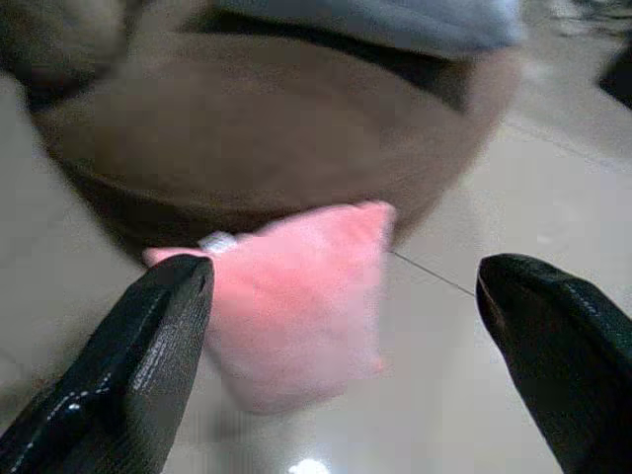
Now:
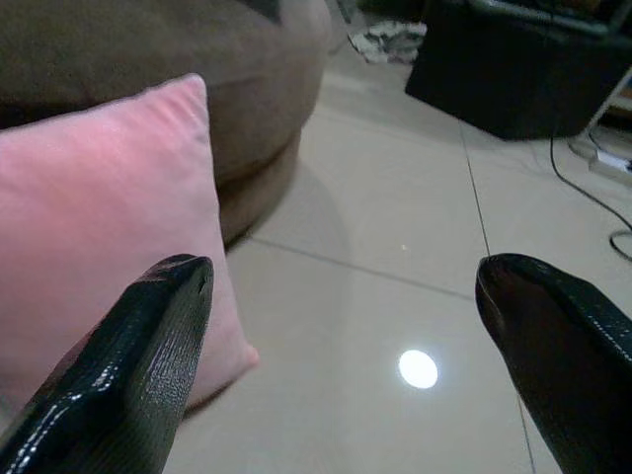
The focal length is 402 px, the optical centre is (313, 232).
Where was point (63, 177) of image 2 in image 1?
[292, 281]
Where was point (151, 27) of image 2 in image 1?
[357, 147]
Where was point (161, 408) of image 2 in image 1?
on the gripper
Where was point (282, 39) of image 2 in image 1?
[461, 128]
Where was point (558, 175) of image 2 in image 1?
out of view
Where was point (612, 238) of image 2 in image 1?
out of view
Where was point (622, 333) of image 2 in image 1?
on the gripper
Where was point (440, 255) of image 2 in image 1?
hidden
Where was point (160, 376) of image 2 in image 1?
on the gripper
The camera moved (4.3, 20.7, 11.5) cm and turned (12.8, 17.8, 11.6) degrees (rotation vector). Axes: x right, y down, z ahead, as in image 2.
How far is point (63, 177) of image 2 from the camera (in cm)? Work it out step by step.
In image 1: (292, 281)
Lens distortion: small
With the camera's turn undone = (292, 281) rotated by (-12.8, -17.8, -11.6) degrees = (178, 400)
Parallax in y = 400 - 177 = 223 px
Pixels from centre = 400 - 232 = 168 px
Depth = (focal length · move down - pixels from centre · move ahead) / parallax = (402 · 20.7 - 168 · 11.5) / 223 = (8321.4 - 1932) / 223 = 6389.4 / 223 = 28.7 cm
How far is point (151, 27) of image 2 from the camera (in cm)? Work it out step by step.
In image 1: (357, 147)
Lens distortion: small
With the camera's turn undone = (357, 147) rotated by (-12.8, -17.8, -11.6) degrees = (223, 243)
Parallax in y = 243 - 27 = 216 px
Pixels from centre = 243 - 232 = 11 px
Depth = (focal length · move down - pixels from centre · move ahead) / parallax = (402 · 20.7 - 11 · 11.5) / 216 = (8321.4 - 126.5) / 216 = 8194.9 / 216 = 37.9 cm
